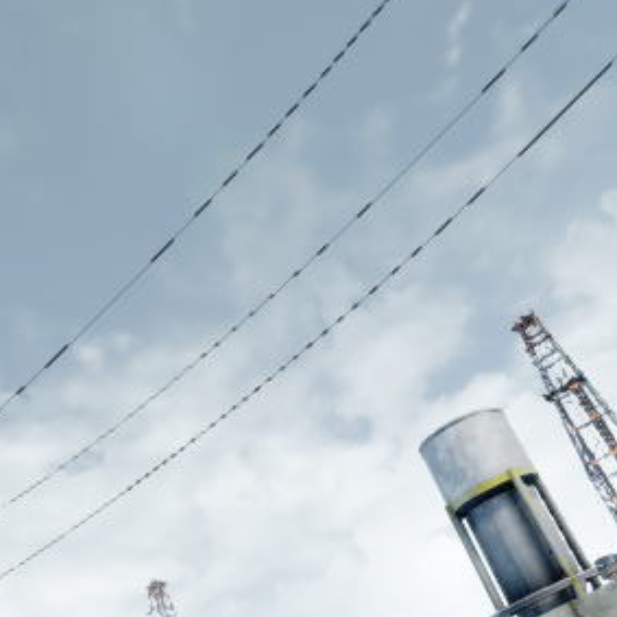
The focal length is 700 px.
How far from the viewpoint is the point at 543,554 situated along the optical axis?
26.5 metres

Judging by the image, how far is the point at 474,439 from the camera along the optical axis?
2883 centimetres

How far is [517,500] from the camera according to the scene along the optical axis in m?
27.8

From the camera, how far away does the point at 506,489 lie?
91.7 feet

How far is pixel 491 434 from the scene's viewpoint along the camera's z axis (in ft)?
94.9

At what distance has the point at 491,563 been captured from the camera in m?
27.7

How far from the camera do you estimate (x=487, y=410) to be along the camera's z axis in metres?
29.6
